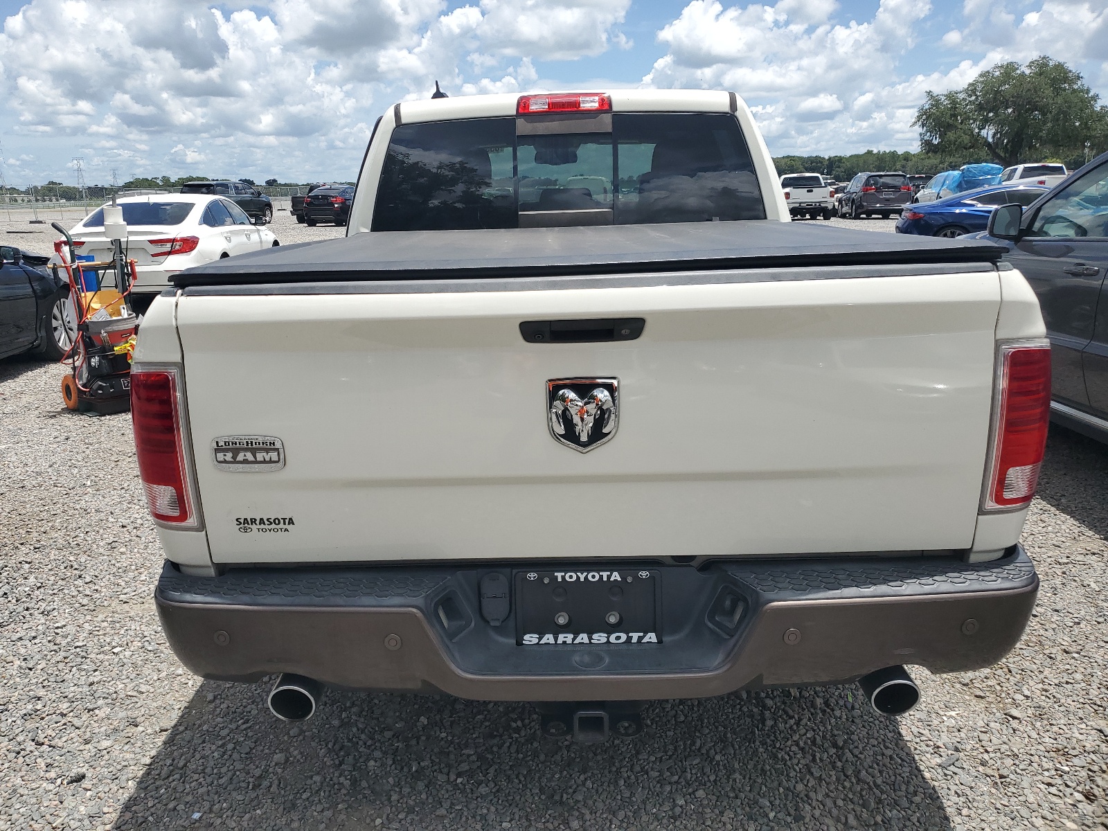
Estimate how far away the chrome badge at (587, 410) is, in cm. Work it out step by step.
Opposite edges: (581, 378), (581, 453)
Real size ≈ 15.4 cm
Size in pixels = 453 - 378 = 75 px
Focal length ≈ 830 px
Depth = focal length × real size / size in pixels = 830 × 15.4 / 75 = 170.4 cm
